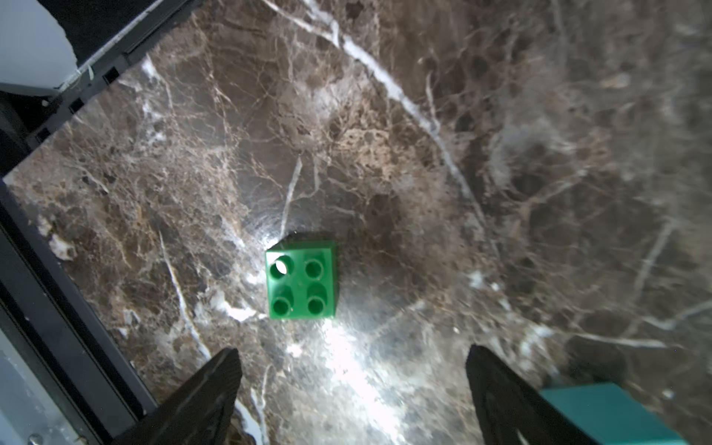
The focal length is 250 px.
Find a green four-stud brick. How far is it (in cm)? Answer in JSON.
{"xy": [302, 282], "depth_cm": 11.5}
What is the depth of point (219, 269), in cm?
13.9
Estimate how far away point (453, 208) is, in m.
0.128
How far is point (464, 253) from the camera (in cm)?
13.0
